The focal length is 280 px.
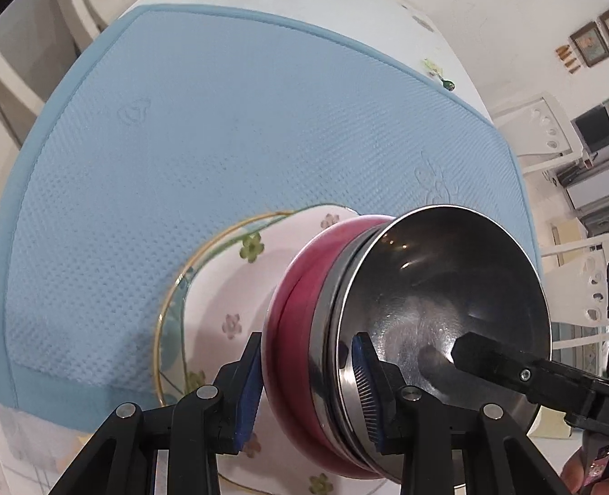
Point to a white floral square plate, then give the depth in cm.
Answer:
(221, 301), 14.6 cm

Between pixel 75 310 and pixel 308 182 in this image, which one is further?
pixel 308 182

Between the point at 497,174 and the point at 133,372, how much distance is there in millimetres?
571

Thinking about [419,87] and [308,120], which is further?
[419,87]

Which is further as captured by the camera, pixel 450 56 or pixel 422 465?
pixel 450 56

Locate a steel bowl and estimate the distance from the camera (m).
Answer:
[448, 293], 0.142 m

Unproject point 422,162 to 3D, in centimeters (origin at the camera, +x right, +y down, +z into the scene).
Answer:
(14.2, -10.6, 30.8)

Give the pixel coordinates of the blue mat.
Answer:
[221, 147]

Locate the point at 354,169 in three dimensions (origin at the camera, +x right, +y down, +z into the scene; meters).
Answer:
(0.048, -0.076, 0.260)

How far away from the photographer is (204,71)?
231 mm

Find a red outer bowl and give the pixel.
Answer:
(299, 324)

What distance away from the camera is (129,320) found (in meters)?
0.154

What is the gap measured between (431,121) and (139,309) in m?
0.419

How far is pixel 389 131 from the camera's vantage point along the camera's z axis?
30.0 cm

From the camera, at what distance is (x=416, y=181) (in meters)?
0.293

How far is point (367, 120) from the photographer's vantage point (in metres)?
0.292

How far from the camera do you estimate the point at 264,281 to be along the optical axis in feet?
0.526

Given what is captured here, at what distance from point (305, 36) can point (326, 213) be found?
0.968 ft

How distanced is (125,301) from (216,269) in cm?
7.7

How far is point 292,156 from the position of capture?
0.238 m

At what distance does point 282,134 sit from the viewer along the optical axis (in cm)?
24.1
